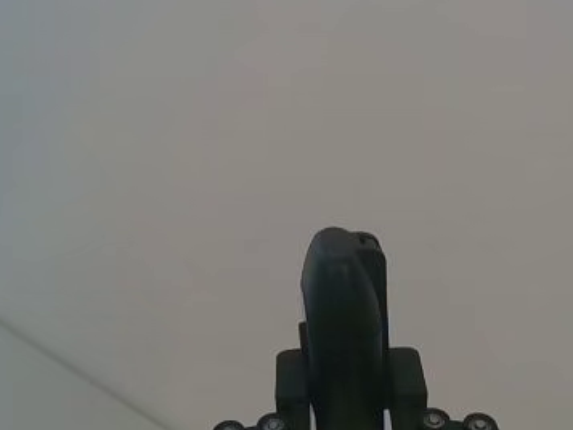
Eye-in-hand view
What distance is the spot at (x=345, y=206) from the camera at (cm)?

I'd say 51.5 centimetres.

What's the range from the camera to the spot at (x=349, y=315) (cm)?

I'd estimate 15.1 centimetres.

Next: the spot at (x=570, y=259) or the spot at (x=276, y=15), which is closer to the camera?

The spot at (x=570, y=259) is nearer.

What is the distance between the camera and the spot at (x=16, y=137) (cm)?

I'd estimate 78.1 centimetres.

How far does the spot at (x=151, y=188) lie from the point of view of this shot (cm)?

64.6 centimetres, roughly.

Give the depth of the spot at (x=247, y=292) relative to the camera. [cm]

Looks like 58.4 centimetres.

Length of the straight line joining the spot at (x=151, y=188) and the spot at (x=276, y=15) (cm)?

I'd say 21.7 centimetres.

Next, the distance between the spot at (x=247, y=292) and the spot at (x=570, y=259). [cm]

Around 28.7 centimetres.

